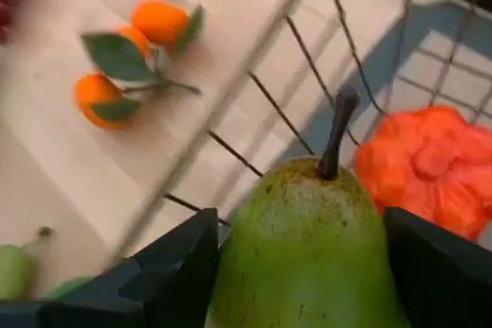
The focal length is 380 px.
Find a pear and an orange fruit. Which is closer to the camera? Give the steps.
Pear: at (306, 309), depth ≈ 8.0 cm
Orange fruit: at (159, 18), depth ≈ 28.2 cm
Comparison: 8.0 < 28.2
Closer: pear
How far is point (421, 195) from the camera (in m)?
0.18
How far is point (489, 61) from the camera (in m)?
0.25
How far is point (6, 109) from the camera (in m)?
0.34
